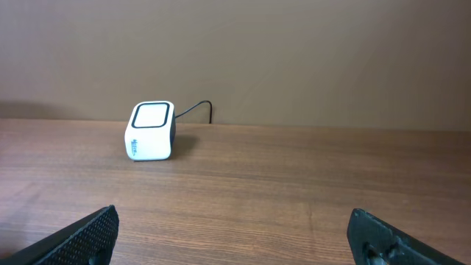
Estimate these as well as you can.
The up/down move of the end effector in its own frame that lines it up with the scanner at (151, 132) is 122 millimetres down.
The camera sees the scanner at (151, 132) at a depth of 465 millimetres.
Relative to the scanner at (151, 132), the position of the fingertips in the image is lower.
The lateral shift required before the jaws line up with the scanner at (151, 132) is 162 millimetres left.
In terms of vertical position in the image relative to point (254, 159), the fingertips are further down.
